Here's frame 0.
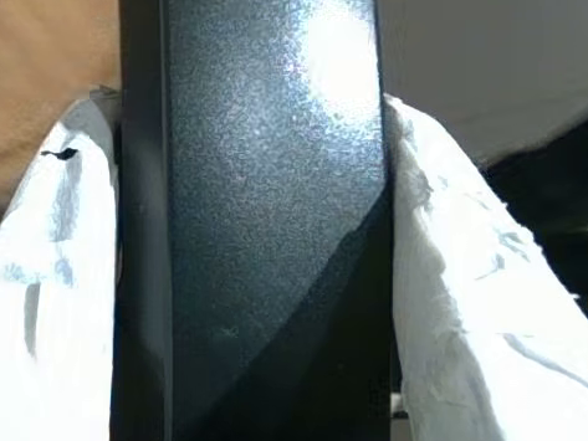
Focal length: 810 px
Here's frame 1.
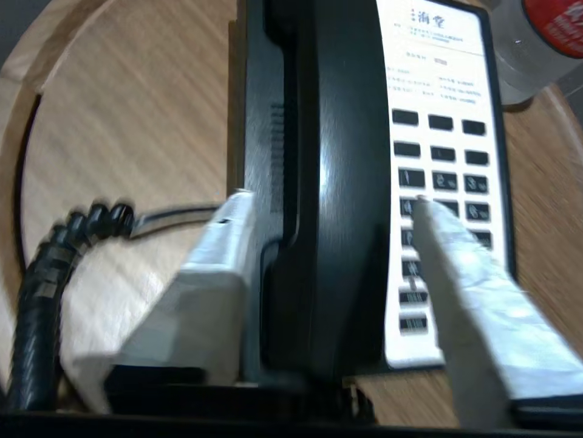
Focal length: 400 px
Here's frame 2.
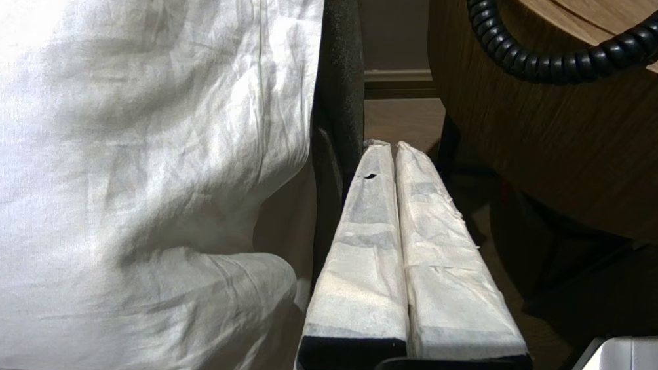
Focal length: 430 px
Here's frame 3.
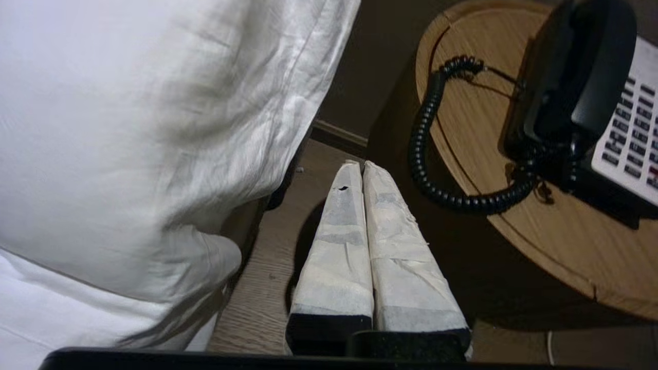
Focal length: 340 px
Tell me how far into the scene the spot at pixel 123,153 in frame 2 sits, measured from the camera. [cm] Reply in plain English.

I'd estimate 17 centimetres.

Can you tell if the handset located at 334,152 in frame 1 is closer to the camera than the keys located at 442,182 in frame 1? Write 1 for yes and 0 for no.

1

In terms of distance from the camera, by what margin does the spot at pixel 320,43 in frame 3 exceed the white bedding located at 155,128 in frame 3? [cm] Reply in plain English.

11 centimetres behind.

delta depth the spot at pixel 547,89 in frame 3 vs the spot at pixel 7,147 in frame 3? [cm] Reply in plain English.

Looks like 15 centimetres.

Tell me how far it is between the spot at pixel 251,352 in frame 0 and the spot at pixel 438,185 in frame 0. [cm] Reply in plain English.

Approximately 3 centimetres.

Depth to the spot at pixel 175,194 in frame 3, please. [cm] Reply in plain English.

About 19 centimetres from the camera.

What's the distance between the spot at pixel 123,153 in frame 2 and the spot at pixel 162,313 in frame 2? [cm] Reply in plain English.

Around 7 centimetres.

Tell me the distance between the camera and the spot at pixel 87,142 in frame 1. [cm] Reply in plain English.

The spot at pixel 87,142 in frame 1 sits about 20 centimetres away.

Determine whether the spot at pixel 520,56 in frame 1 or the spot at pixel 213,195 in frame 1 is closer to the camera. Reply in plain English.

The spot at pixel 213,195 in frame 1, by the look of it.

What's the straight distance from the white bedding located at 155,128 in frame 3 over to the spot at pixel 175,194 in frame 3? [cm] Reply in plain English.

They're about 4 centimetres apart.

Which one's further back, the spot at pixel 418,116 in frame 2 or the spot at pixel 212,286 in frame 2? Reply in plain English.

The more distant is the spot at pixel 418,116 in frame 2.

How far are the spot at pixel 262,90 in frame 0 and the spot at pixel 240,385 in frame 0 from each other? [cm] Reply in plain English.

About 3 centimetres.

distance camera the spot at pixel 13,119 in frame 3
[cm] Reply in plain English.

16 centimetres from the camera.

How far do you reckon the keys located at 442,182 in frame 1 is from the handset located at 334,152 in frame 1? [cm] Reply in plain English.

Close to 8 centimetres.

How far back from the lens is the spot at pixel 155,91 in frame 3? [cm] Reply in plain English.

Depth: 18 centimetres.

